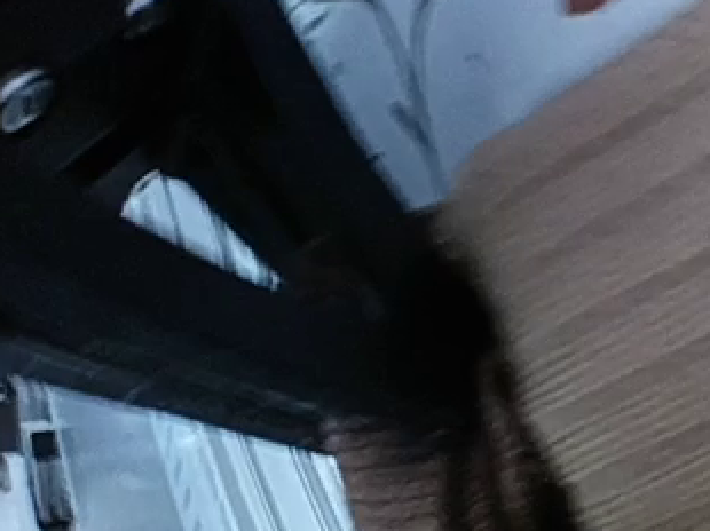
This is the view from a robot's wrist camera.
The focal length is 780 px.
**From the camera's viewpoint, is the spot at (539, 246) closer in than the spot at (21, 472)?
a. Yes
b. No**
a

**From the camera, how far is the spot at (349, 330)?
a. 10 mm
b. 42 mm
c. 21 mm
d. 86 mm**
d

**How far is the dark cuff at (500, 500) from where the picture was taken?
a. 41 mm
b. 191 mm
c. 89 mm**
c

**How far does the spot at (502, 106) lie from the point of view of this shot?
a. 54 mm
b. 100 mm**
b

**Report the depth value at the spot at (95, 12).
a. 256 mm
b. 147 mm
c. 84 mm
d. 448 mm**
c

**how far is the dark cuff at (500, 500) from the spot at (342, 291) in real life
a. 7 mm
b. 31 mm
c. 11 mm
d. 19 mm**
b

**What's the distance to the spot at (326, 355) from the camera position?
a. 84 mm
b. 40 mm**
a

